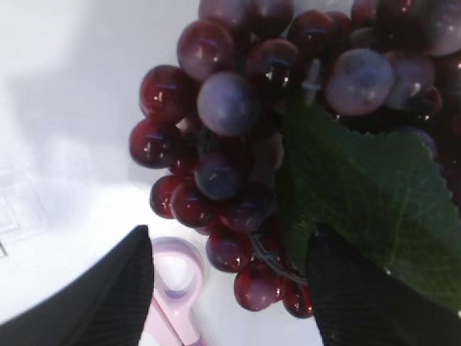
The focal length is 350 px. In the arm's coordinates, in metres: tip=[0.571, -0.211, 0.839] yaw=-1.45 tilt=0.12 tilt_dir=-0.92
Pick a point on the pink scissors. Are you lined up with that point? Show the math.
Pink scissors: pixel (173, 288)
Where the gripper would land: (224, 216)
Gap right in the image: about -0.023 m
Gap up in the image: about -0.054 m
Image right, in the arm's axes = (cos(yaw), sin(yaw)) = (cos(-1.45), sin(-1.45)) = (0.121, -0.993)
Image up, in the arm's axes = (-sin(yaw), cos(yaw)) = (0.993, 0.121)
Move = gap right * image right + gap up * image up = -0.023 * (0.121, -0.993) + (-0.054) * (0.993, 0.121) = (-0.056, 0.016) m
New position = tip + move = (0.571, -0.211) + (-0.056, 0.016) = (0.515, -0.195) m
Length of the move = sqrt((-0.056)^2 + 0.016^2) = 0.058 m
Lined up (within 0.02 m)? 0.058 >= 0.02, so no
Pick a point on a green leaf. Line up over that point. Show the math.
Green leaf: pixel (367, 210)
Where the gripper would land: (224, 216)
Gap right in the image: about 0.041 m
Gap up in the image: about 0.014 m
Image right, in the arm's axes = (cos(yaw), sin(yaw)) = (cos(-1.45), sin(-1.45)) = (0.121, -0.993)
Image up, in the arm's axes = (-sin(yaw), cos(yaw)) = (0.993, 0.121)
Move = gap right * image right + gap up * image up = 0.041 * (0.121, -0.993) + 0.014 * (0.993, 0.121) = (0.019, -0.039) m
New position = tip + move = (0.571, -0.211) + (0.019, -0.039) = (0.590, -0.250) m
Length of the move = sqrt(0.019^2 + (-0.039)^2) = 0.043 m
Lined up to begin with (within 0.02 m)? 0.043 >= 0.02, so no
